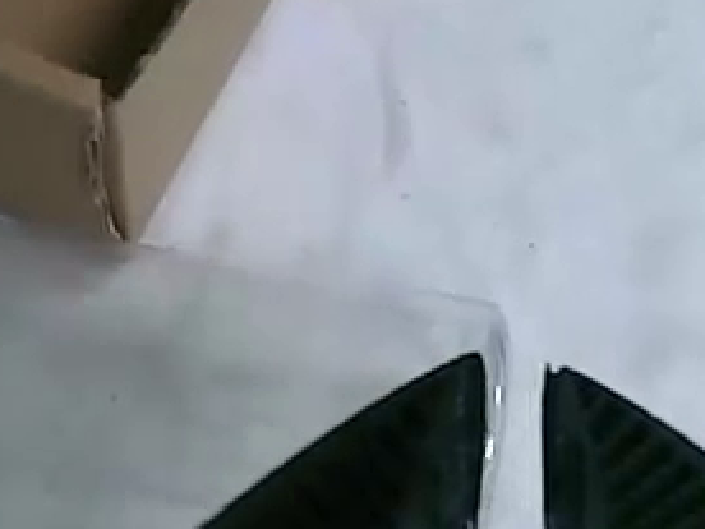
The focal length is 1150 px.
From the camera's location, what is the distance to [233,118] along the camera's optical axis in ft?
0.742

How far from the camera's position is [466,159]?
22.9 cm

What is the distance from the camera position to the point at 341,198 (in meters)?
0.223

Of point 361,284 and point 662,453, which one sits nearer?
point 662,453

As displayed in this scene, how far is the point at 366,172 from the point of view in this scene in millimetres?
226

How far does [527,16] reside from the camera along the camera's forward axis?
24.4 centimetres

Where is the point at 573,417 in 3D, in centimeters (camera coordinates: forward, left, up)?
(12.8, -2.5, -1.7)

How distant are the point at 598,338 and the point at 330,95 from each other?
2.81 inches

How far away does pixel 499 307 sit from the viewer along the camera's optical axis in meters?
0.218

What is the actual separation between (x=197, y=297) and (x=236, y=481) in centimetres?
3.3

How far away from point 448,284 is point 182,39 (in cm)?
6.6

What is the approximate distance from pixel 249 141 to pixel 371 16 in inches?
1.53

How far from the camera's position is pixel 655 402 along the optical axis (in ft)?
0.703

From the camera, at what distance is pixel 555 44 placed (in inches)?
9.54

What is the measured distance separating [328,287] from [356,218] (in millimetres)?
15

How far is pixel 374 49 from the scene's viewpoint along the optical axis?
236mm

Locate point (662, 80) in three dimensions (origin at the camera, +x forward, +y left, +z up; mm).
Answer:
(242, -67, 40)

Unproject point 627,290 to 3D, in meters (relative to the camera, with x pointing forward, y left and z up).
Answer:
(0.223, -0.054, -0.005)

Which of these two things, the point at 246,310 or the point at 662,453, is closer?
the point at 662,453

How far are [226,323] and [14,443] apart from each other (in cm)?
3.8
